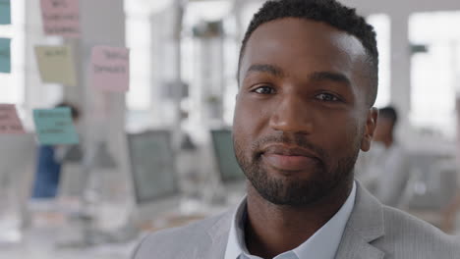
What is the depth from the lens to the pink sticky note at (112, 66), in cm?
141.6
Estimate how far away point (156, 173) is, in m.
2.152
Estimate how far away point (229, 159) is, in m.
2.759
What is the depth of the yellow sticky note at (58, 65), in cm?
143.0
